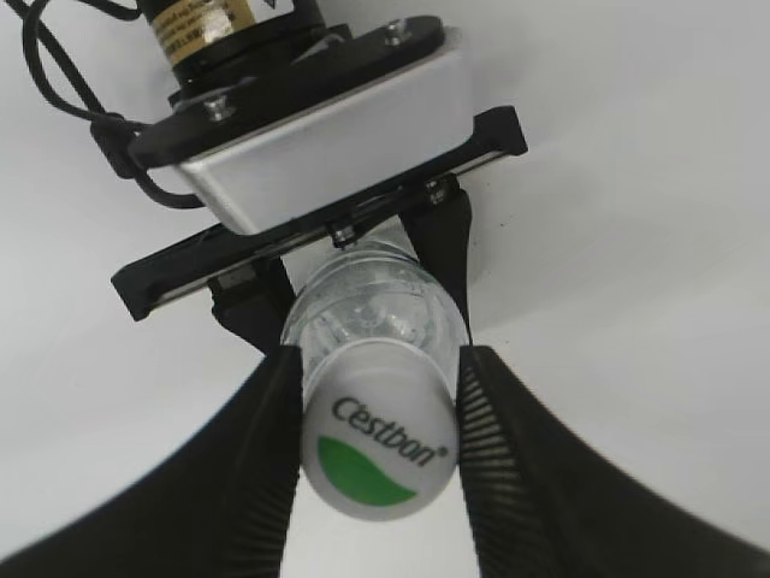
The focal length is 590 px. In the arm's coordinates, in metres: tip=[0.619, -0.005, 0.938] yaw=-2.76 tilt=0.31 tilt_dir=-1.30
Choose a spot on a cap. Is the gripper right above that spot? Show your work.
Cap: pixel (379, 444)
Going straight down, the gripper lands at: (382, 390)
Gap right in the picture ≈ -0.001 m
Gap up in the picture ≈ -0.003 m
Picture right, in the arm's axes = (cos(yaw), sin(yaw)) = (cos(-2.76), sin(-2.76)) = (-0.928, -0.372)
Picture up, in the arm's axes = (-sin(yaw), cos(yaw)) = (0.372, -0.928)
Move = gap right * picture right + gap up * picture up = -0.001 * (-0.928, -0.372) + (-0.003) * (0.372, -0.928) = (0.000, 0.003) m
Target = tip + move = (0.619, -0.005) + (0.000, 0.003) = (0.619, -0.002) m
Length of the move = sqrt(0.000^2 + 0.003^2) = 0.003 m
Lined up (within 0.02 m)? 0.003 < 0.02, so yes
